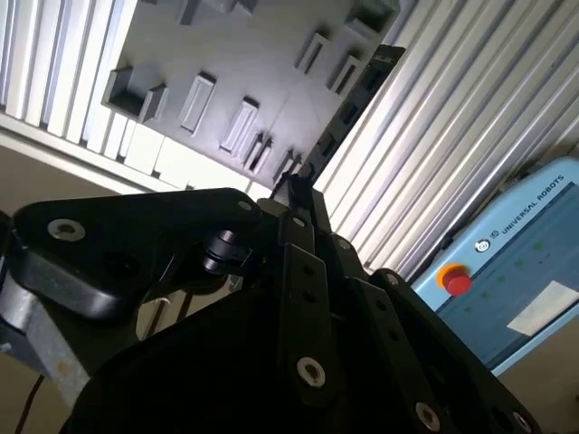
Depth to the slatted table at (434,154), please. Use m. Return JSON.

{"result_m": 0.390}

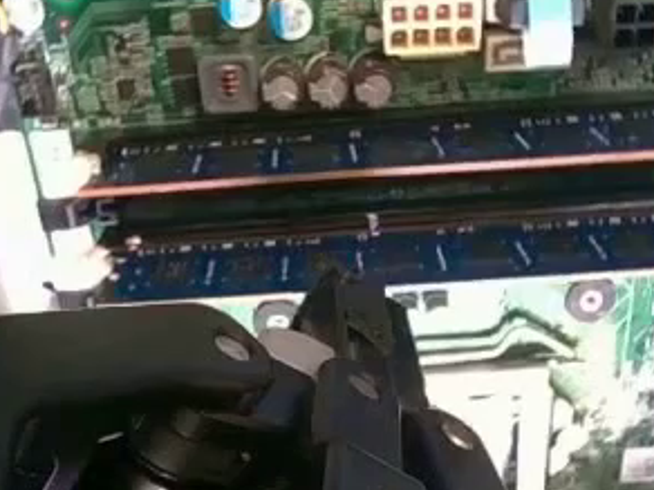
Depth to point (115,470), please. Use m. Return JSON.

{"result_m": 0.102}

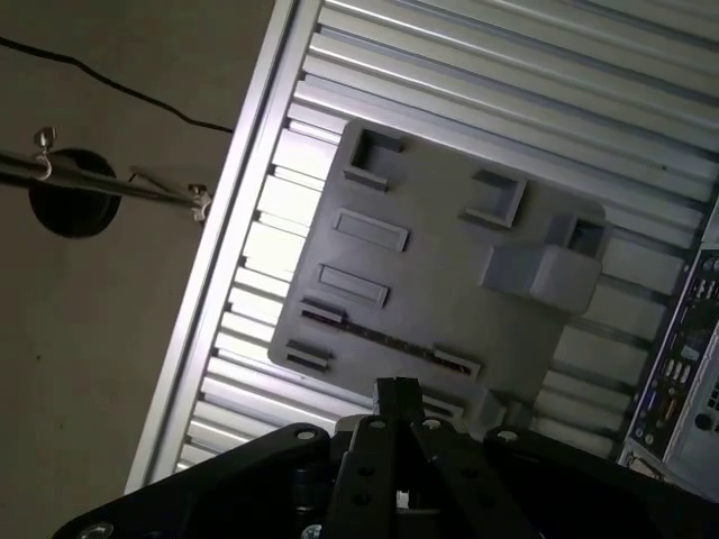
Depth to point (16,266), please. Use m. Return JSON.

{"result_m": 1.180}

